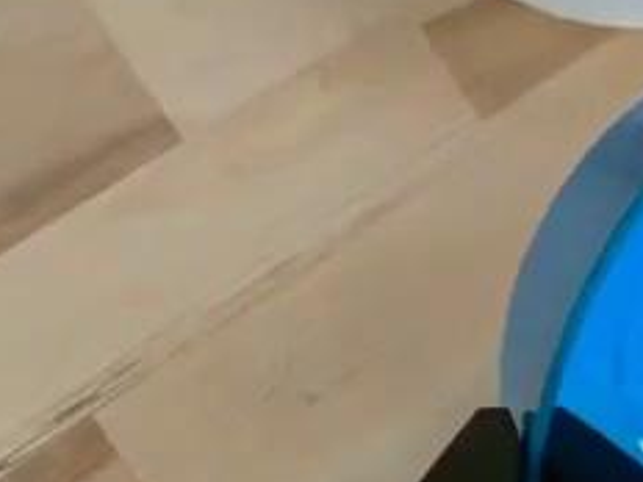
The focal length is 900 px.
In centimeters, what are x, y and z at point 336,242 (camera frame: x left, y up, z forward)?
(-0.5, -0.1, 24.0)

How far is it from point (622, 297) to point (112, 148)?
147 mm

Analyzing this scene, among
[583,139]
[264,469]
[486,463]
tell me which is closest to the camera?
[486,463]

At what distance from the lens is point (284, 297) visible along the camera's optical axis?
236 millimetres

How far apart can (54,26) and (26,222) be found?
0.050 meters

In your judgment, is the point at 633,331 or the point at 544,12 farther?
the point at 544,12

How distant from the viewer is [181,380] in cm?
23.0

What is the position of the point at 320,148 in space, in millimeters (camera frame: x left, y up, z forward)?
(-1, 24, 242)

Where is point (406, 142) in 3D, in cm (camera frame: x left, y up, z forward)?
(-2.4, 2.6, 24.5)

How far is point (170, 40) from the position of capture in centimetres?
24.2

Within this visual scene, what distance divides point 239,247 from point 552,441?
155mm

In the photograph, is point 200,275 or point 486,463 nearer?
point 486,463

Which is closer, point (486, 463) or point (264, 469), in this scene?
point (486, 463)

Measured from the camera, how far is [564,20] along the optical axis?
25.6 cm

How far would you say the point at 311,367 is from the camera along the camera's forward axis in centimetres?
23.4

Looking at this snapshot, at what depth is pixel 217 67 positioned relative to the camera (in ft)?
0.795

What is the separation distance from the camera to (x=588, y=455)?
0.279 ft

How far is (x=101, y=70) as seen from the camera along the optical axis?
0.784ft

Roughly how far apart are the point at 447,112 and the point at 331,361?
0.075m

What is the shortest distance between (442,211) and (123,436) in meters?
0.100

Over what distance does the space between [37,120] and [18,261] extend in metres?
0.035

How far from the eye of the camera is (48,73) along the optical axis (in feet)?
0.779

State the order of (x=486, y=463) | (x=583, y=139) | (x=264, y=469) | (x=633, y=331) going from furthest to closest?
(x=583, y=139) > (x=264, y=469) > (x=633, y=331) > (x=486, y=463)
